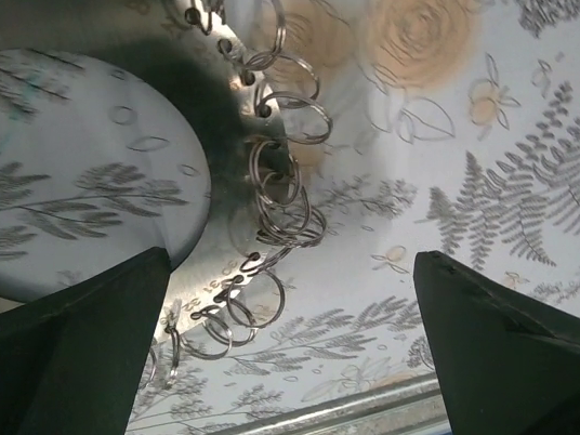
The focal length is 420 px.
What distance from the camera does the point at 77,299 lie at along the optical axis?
96mm

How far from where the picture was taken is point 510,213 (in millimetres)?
185

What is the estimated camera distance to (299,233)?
0.16 m

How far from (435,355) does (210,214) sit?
0.287ft

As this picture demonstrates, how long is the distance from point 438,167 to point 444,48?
4.5 cm

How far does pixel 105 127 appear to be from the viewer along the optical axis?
0.407 ft

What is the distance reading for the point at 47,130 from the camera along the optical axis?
0.397 ft

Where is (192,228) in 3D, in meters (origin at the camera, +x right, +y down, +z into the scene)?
(-0.034, 0.004, 0.149)

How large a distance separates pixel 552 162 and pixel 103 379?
18.4 cm

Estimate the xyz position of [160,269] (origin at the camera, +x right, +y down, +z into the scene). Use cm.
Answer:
(-4.3, 1.8, 14.3)

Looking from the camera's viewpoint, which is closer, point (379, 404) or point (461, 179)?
point (461, 179)

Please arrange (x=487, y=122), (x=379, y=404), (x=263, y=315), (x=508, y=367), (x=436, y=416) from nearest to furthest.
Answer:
(x=508, y=367) < (x=487, y=122) < (x=263, y=315) < (x=379, y=404) < (x=436, y=416)

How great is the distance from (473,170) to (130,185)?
12.9 cm

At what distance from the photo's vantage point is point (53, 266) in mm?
143

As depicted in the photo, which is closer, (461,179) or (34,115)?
(34,115)

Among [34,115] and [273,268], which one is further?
[273,268]

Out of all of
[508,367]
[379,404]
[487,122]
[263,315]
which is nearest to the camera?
[508,367]

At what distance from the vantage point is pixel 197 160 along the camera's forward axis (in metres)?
0.14

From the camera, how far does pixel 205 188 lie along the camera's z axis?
0.466 feet

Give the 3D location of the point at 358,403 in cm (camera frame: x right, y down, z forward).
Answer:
(3.8, 10.1, 23.1)

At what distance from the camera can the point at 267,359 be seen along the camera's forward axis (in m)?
0.19

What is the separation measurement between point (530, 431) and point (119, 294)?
9.8 cm

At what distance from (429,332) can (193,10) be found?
121mm
